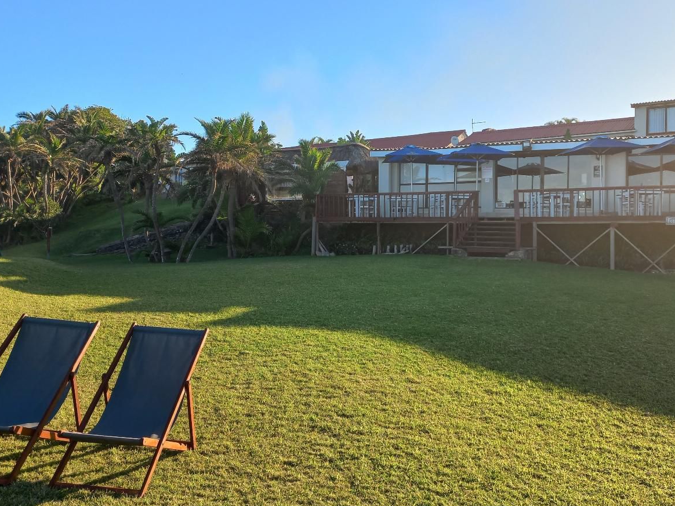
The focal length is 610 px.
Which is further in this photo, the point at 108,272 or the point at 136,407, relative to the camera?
the point at 108,272

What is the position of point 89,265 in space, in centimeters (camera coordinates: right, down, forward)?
(-839, 40, 2110)

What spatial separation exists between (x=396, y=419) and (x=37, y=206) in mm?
31752

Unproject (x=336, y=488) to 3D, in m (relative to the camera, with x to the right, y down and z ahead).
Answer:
(-0.01, 1.63, 4.32)

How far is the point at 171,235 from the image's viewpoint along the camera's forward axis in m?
26.5

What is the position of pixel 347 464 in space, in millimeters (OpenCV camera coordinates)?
(81, 1585, 4653)

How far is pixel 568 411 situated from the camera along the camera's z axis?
570cm

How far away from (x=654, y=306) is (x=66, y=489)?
9617 mm

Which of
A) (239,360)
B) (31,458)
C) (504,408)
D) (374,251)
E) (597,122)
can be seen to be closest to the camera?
(31,458)

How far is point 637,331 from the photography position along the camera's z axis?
864 cm

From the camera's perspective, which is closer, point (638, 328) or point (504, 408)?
point (504, 408)

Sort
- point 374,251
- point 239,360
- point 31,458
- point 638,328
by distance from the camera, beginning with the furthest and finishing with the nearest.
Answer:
point 374,251 > point 638,328 > point 239,360 > point 31,458

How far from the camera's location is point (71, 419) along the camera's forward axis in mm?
5614

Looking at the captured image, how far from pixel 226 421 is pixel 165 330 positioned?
0.99 m

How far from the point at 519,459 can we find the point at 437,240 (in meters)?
15.5

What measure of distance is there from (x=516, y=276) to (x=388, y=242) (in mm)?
7772

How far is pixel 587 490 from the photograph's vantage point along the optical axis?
424cm

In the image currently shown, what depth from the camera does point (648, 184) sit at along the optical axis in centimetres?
1956

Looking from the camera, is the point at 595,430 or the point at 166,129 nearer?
the point at 595,430

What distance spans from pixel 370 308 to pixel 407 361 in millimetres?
2956

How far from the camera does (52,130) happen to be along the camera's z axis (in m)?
41.6

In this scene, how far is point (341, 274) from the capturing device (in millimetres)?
14100

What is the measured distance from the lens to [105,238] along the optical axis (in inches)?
1226
